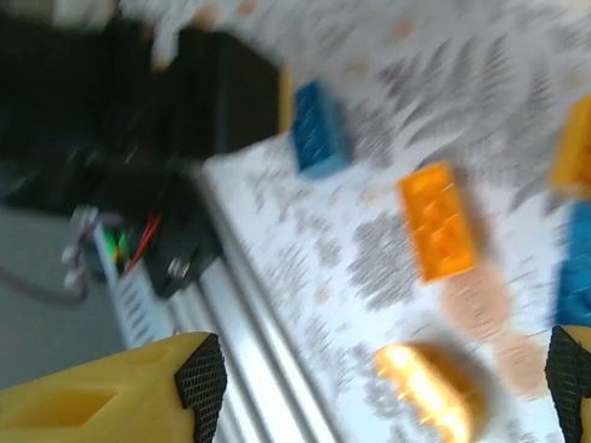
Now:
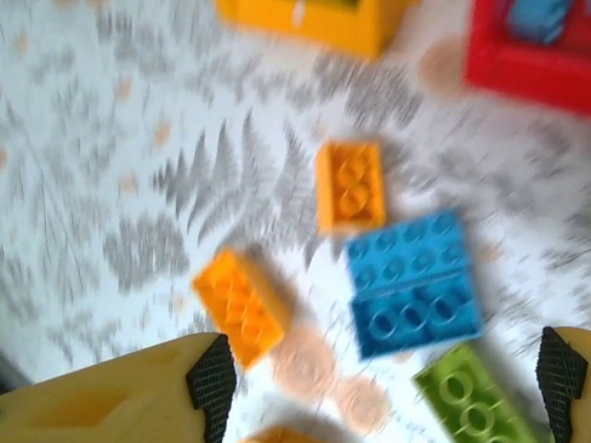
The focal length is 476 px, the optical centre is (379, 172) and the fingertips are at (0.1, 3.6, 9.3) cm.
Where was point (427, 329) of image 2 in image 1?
out of view
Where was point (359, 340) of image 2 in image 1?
[554, 306]
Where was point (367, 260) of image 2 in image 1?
out of view
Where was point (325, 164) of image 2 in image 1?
[584, 117]
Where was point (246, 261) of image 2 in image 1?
[452, 183]
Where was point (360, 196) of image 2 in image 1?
out of view
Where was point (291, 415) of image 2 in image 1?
[444, 342]
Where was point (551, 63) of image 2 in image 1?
out of view
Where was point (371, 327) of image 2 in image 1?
[571, 298]
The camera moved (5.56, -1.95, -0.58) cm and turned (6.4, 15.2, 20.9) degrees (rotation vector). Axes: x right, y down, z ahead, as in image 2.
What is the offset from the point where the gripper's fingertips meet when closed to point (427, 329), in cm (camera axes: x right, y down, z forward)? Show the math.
Match in image 1: out of view, so can't triangulate
Depth by eye ≈ 23.5 cm
Right of the camera = (x − centre x) × depth ÷ focal length = (427 − 379) × 23.5 ÷ 476 = 2.4 cm
Down from the camera = (y − centre y) × depth ÷ focal length = (329 − 172) × 23.5 ÷ 476 = 7.8 cm
Offset = (right, down, depth) − fingertips = (2.4, 7.8, 23.5) − (0.1, 3.6, 9.3) = (2.3, 4.2, 14.2) cm
Would the fingertips close on that exact spot? no
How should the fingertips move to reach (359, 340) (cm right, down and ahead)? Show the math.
Match in image 1: (554, 306)
Lens distortion: small
Corrected for the turn = (554, 306) rotated by (-6.4, -15.2, -20.9) degrees = (469, 305)
Disparity in x = 469 − 359 = 110 px
Pixels from centre = 469 − 379 = 90 px
Depth = (focal length × move right − pixels from centre × move ahead) ÷ disparity = (476 × 5.56 − 90 × (-0.58)) ÷ 110 = (2646.56 − (-52.2)) ÷ 110 = 2698.76 ÷ 110 = 24.5 cm
Right of the camera = (x − centre x) × depth ÷ focal length = (359 − 379) × 24.5 ÷ 476 = -1.0 cm
Down from the camera = (y − centre y) × depth ÷ focal length = (340 − 172) × 24.5 ÷ 476 = 8.6 cm
Offset = (right, down, depth) − fingertips = (-1.0, 8.6, 24.5) − (0.1, 3.6, 9.3) = (-1.1, 5.0, 15.2) cm
Would the fingertips close on that exact spot? no
